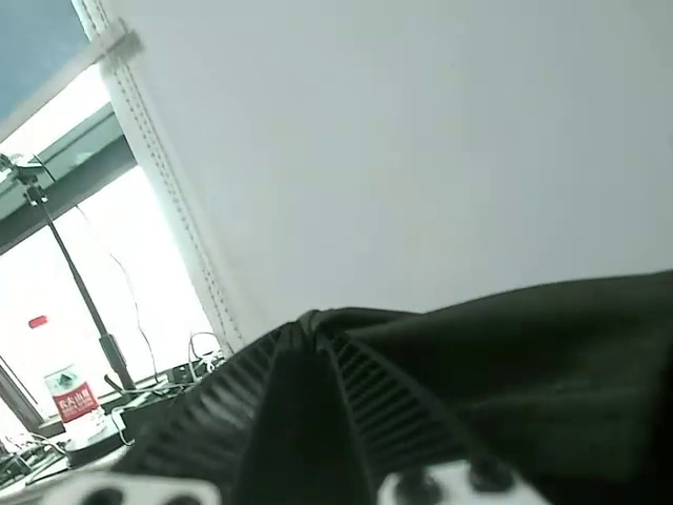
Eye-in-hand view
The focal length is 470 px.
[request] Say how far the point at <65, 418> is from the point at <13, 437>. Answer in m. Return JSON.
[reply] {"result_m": 0.359}
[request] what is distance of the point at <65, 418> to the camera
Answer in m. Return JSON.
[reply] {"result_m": 0.881}
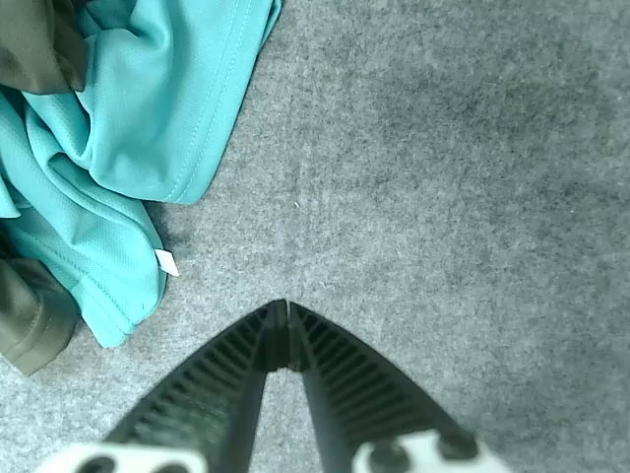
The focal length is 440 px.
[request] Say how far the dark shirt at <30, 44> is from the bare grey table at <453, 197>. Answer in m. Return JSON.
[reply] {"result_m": 0.187}
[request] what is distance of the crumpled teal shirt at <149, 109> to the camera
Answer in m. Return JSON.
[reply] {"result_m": 0.196}
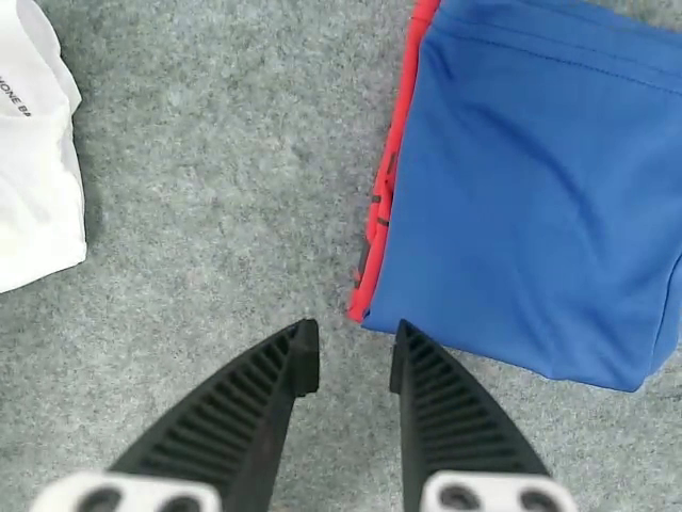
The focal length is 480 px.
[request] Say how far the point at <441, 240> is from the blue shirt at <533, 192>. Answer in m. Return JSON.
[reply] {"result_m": 0.048}
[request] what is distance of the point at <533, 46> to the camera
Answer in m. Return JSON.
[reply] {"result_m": 0.208}
